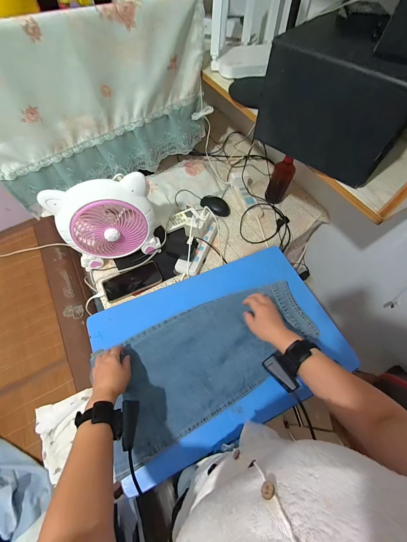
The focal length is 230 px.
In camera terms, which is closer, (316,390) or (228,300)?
(316,390)

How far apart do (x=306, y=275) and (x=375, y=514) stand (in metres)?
0.969

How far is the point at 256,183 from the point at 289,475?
0.916 metres

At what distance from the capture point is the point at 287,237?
2.625ft

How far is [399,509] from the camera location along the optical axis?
0.533 feet

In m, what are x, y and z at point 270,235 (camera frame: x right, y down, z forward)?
(0.223, -0.119, 0.783)

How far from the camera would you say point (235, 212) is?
826mm

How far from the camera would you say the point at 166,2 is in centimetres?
52.5

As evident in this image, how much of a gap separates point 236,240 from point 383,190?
0.403 m

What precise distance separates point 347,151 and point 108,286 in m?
0.760

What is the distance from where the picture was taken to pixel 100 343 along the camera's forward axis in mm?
587

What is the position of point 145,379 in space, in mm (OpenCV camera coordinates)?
(-133, 250, 537)

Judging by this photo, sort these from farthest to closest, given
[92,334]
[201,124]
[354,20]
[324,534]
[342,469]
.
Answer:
[201,124]
[92,334]
[354,20]
[342,469]
[324,534]

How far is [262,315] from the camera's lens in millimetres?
507

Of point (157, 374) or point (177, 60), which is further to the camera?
point (177, 60)

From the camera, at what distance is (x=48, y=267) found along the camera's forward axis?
3.404 feet

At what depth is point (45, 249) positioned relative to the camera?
106.5 centimetres

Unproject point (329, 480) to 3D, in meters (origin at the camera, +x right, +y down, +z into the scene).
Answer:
(0.104, 0.172, 0.192)

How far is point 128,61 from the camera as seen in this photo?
57.5 centimetres

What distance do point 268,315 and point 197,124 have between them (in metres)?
0.690

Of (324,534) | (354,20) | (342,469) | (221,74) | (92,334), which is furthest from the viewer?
(221,74)

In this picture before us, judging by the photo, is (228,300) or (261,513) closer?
(261,513)

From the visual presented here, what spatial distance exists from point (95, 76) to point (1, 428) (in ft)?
3.520
